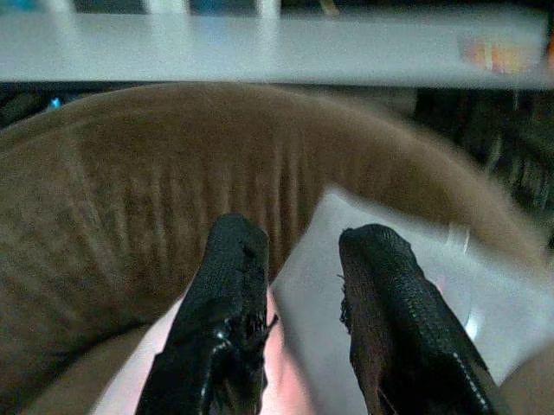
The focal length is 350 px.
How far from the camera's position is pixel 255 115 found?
0.51m

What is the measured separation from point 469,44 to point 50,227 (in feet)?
3.02

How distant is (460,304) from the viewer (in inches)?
12.13

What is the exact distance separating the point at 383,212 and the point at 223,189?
225 mm

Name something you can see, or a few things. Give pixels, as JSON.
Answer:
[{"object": "grey pillow", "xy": [316, 277]}]

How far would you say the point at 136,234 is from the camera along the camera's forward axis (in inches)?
20.50

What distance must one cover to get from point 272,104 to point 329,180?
0.14m

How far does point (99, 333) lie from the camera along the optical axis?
0.56 metres

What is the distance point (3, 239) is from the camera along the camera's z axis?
1.473 feet

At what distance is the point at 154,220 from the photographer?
51.8 centimetres

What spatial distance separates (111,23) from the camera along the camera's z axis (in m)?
0.90

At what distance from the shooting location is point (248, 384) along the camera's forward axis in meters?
0.06

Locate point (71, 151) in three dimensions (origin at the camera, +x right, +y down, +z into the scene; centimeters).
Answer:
(-29.0, -7.5, 49.1)

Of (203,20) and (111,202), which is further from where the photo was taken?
(203,20)

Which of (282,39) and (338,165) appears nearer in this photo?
(338,165)

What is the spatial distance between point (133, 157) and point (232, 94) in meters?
0.17

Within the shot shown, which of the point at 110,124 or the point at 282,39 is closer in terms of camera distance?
the point at 110,124

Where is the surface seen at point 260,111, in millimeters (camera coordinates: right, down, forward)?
(-27, -136, 512)
